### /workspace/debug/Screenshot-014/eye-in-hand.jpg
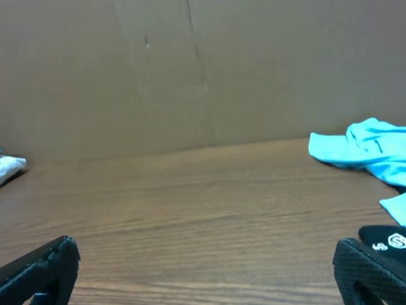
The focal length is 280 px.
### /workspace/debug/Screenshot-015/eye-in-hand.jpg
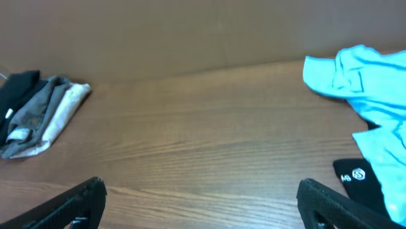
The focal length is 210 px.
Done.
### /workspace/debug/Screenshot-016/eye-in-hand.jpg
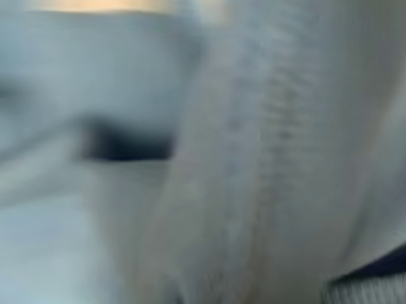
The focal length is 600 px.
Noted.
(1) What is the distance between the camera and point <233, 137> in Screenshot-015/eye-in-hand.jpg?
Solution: 47.1 cm
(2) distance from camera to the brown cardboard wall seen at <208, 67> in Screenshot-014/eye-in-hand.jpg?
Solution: 57.6 cm
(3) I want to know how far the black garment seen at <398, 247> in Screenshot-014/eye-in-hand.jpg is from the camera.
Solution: 28.8 cm
